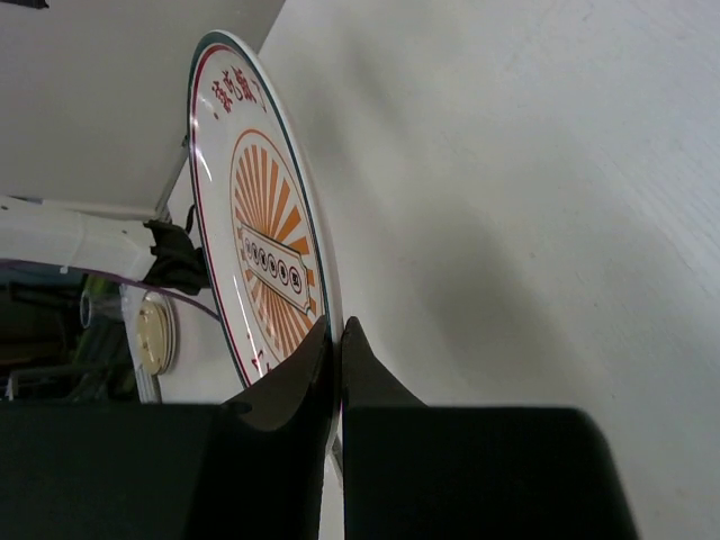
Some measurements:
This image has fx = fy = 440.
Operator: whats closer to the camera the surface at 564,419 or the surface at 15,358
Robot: the surface at 564,419
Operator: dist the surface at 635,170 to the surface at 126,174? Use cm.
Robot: 87.1 centimetres
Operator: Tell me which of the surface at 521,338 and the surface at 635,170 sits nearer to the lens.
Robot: the surface at 635,170
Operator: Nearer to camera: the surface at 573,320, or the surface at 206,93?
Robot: the surface at 206,93
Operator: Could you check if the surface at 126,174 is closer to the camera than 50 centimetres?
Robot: no
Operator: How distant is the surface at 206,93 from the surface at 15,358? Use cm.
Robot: 450.1 centimetres
